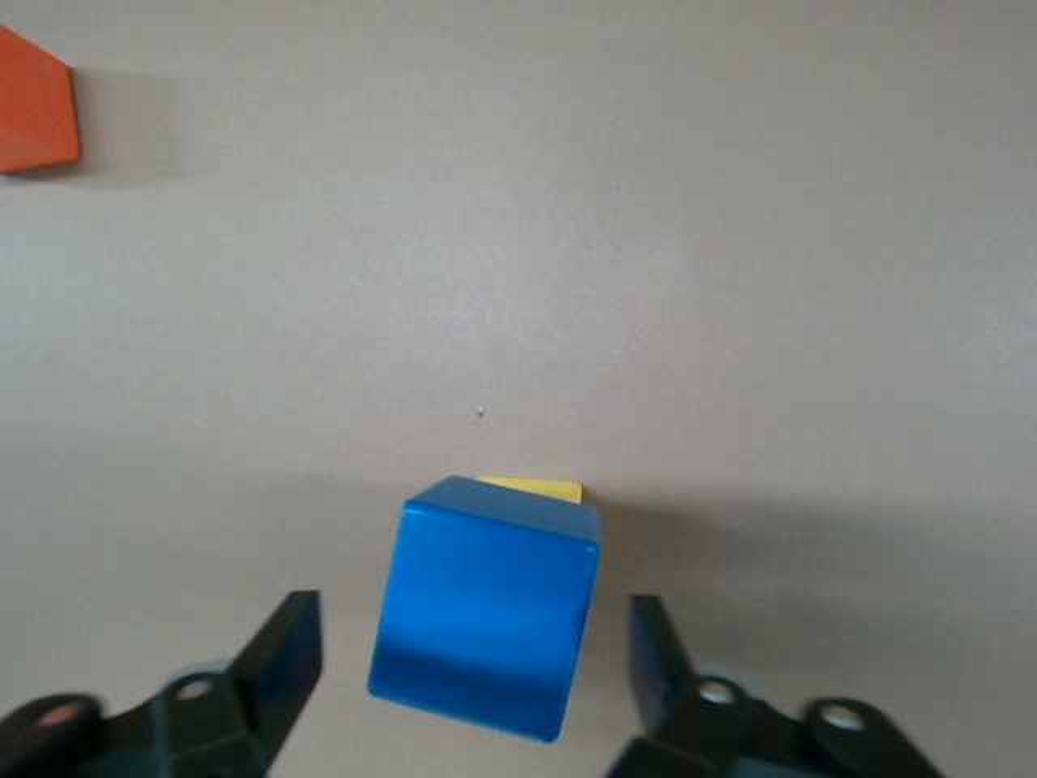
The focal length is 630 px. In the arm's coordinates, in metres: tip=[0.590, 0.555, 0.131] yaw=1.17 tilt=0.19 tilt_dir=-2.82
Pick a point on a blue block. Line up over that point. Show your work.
Blue block: pixel (486, 624)
Where the gripper would land: (484, 613)
Gap right in the image ≈ 0.001 m
Gap up in the image ≈ -0.003 m
Image right, in the arm's axes = (cos(yaw), sin(yaw)) = (cos(1.17), sin(1.17)) = (0.390, 0.921)
Image up, in the arm's axes = (-sin(yaw), cos(yaw)) = (-0.921, 0.390)
Move = gap right × image right + gap up × image up = 0.001 × (0.390, 0.921) + (-0.003) × (-0.921, 0.390) = (0.003, 0.000) m
Target = tip + move = (0.590, 0.555) + (0.003, 0.000) = (0.593, 0.555) m
Distance to move = √(0.003² + 0.000²) = 0.003 m
Lined up before the move (within 0.02 m)? 0.003 < 0.02, so yes
